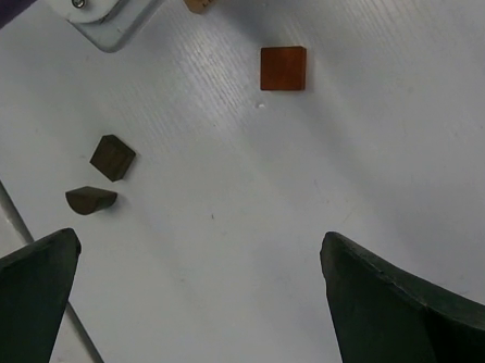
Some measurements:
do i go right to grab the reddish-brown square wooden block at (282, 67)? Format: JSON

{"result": true}

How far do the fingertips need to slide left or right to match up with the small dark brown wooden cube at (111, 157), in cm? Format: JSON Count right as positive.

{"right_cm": -8.3}

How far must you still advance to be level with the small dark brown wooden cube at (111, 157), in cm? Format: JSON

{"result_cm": 17.3}

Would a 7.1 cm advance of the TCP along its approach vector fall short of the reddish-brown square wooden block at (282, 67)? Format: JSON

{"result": true}

